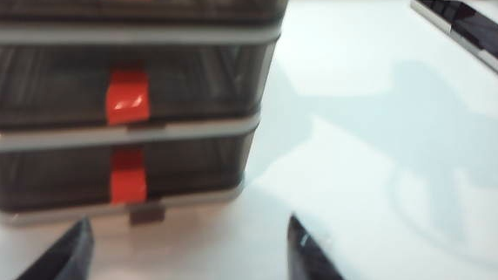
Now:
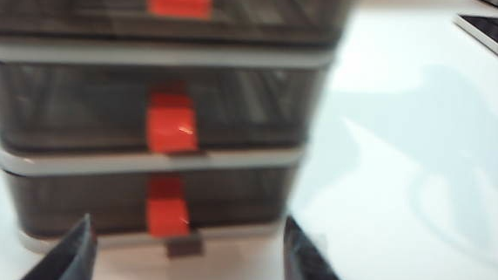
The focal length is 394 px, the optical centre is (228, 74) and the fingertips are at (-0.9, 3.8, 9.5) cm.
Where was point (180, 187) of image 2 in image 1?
[140, 159]
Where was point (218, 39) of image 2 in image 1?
[170, 19]
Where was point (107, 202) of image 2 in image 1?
[72, 176]
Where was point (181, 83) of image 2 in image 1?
[140, 62]
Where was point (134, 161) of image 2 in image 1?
[96, 135]
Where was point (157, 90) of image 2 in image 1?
[116, 69]
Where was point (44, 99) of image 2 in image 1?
[11, 80]
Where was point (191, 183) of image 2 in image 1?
[150, 155]
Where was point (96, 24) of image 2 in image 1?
[56, 8]
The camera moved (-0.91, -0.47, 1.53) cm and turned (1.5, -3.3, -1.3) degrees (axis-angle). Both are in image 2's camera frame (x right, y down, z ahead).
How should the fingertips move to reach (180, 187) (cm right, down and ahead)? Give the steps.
Match in image 1: (140, 159)
Lens distortion: small
Without the rotation = (140, 159) rotated by (-1.5, 3.3, 1.3) degrees = (161, 167)
Shift in y = 167 - 187 = -20 px
Pixels from centre = 167 - 74 = 93 px
Depth = (focal length · move down - pixels from centre · move ahead) / shift = (394 · (-0.47) - 93 · 1.53) / (-20) = (-185.18 - 142.29) / (-20) = -327.47 / (-20) = 16.4 cm
Right of the camera = (x - centre x) · depth / focal length = (180 - 228) · 16.4 / 394 = -2.0 cm
Down from the camera = (y - centre y) · depth / focal length = (187 - 74) · 16.4 / 394 = 4.7 cm
Offset = (right, down, depth) - fingertips = (-2.0, 4.7, 16.4) - (-0.9, 3.8, 9.5) = (-1.1, 0.9, 6.9) cm
Between the fingers? no
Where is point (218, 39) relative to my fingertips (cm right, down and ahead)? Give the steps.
Match in image 1: (170, 19)
Lens distortion: small
Without the rotation = (170, 19) rotated by (-1.5, 3.3, 1.3) degrees = (194, 29)
Shift in x = 194 - 218 = -24 px
Pixels from centre = 194 - 228 = -34 px
Depth = (focal length · move right - pixels from centre · move ahead) / shift = (394 · (-0.91) - (-34) · 1.53) / (-24) = (-358.54 - (-52.02)) / (-24) = -306.52 / (-24) = 12.8 cm
Right of the camera = (x - centre x) · depth / focal length = (218 - 228) · 12.8 / 394 = -0.3 cm
Down from the camera = (y - centre y) · depth / focal length = (39 - 74) · 12.8 / 394 = -1.1 cm
Offset = (right, down, depth) - fingertips = (-0.3, -1.1, 12.8) - (-0.9, 3.8, 9.5) = (0.6, -4.9, 3.3) cm
Between the fingers? no
